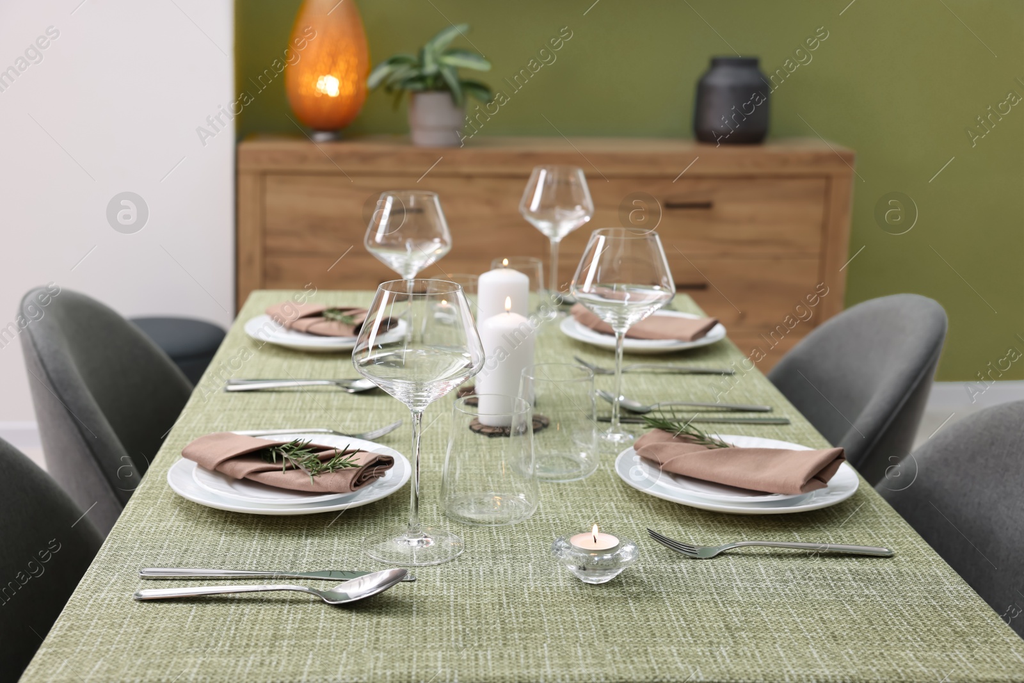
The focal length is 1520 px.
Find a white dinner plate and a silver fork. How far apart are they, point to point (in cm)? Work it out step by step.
White dinner plate: at (742, 505), depth ≈ 131.0 cm
Silver fork: at (770, 544), depth ≈ 125.2 cm
Offset across the image ≈ 2.9 cm
Depth offset = 131.0 - 125.2 = 5.8 cm
Distance = √(offset across the image² + depth offset²) = √(2.9² + 5.8²) = 6.5 cm
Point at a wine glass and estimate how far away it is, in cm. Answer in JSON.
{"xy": [418, 382], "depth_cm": 121.7}
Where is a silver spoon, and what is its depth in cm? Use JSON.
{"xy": [327, 596], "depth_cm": 115.4}
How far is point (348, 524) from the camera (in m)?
1.291
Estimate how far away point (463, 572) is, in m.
1.209
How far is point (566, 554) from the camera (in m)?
1.201
